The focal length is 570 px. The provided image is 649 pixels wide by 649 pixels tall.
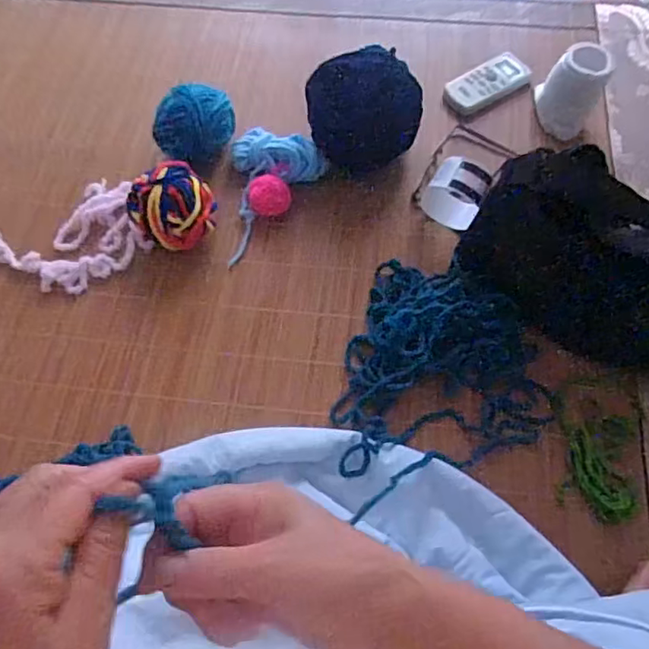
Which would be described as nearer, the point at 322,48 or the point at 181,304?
the point at 181,304

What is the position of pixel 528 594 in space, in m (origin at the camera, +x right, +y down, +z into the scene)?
(0.174, 0.231, 0.492)

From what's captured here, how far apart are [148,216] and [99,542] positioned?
18.16 inches

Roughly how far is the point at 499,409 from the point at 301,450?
0.212 m

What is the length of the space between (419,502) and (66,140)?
646 millimetres

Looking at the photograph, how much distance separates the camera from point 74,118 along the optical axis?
0.791m

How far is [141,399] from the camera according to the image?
61.6 cm

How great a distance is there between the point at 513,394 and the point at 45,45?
856mm

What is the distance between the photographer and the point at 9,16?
93.1 centimetres

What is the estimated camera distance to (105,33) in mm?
883

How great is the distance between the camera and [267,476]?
54.4cm

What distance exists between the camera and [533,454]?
58.3 centimetres

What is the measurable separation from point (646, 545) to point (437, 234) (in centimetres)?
39.2

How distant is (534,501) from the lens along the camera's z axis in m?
0.567

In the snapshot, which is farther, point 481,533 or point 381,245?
point 381,245

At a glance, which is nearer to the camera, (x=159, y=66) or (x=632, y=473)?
(x=632, y=473)

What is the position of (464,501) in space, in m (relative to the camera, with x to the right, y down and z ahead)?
(0.130, 0.164, 0.532)

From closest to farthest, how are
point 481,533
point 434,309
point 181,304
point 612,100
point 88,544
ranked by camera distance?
point 88,544 → point 481,533 → point 434,309 → point 181,304 → point 612,100

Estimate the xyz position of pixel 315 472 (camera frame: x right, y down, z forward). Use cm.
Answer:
(-0.8, 14.2, 55.1)

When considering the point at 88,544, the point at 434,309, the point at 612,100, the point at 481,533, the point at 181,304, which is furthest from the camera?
the point at 612,100

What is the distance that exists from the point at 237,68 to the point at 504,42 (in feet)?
1.277

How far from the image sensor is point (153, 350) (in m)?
0.643

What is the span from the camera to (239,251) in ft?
2.288
